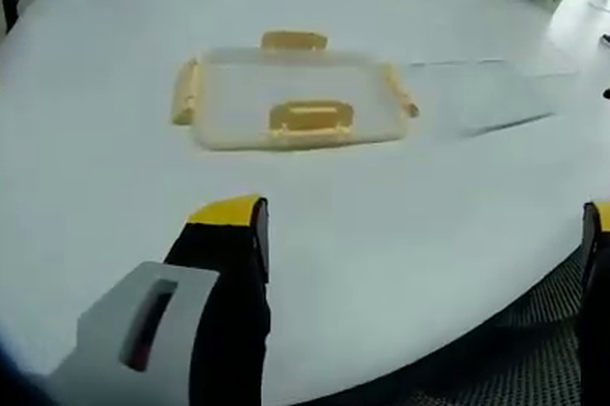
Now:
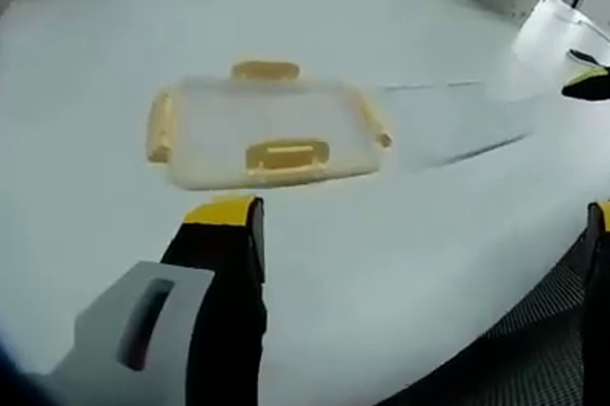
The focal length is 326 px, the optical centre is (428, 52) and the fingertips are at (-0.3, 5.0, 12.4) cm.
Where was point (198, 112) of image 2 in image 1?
[225, 79]
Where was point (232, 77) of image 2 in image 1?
[261, 47]
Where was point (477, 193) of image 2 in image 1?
[504, 165]
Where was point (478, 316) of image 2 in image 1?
[496, 294]
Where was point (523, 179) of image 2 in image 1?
[552, 155]
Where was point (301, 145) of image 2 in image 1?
[325, 106]
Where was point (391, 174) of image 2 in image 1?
[417, 142]
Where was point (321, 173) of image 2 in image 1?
[345, 137]
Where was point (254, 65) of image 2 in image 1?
[282, 35]
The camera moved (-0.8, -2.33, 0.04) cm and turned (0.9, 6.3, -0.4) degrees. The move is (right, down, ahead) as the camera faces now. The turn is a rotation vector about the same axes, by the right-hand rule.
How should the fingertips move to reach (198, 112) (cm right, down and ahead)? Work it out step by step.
In image 1: (225, 79)
Lens distortion: too large to triangulate
Depth ≈ 21.4 cm
Right of the camera ≈ -18.7 cm
Down from the camera ≈ 4.9 cm
Offset = (right, down, depth) − fingertips = (-18.7, 4.9, 21.4) − (-0.3, 5.0, 12.4) = (-18.4, -0.1, 9.0) cm
Between the fingers? no
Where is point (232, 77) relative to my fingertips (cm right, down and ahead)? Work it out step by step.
In image 1: (261, 47)
Lens distortion: too large to triangulate
Depth ≈ 24.4 cm
Right of the camera ≈ -16.8 cm
Down from the camera ≈ 2.1 cm
Offset = (right, down, depth) − fingertips = (-16.8, 2.1, 24.4) − (-0.3, 5.0, 12.4) = (-16.5, -2.9, 12.0) cm
Between the fingers? no
